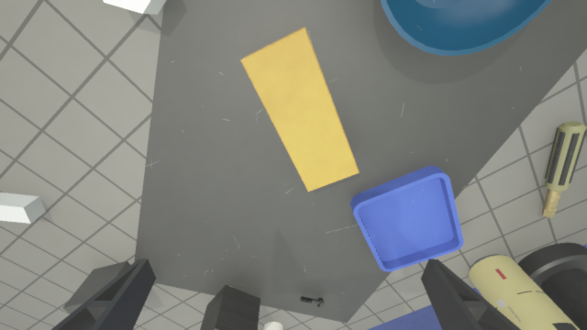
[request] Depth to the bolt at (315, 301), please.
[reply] 12.9in
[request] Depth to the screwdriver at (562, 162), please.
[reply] 8.7in
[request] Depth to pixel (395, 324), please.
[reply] 59.8in
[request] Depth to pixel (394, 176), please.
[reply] 9.5in
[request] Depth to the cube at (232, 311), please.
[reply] 11.7in
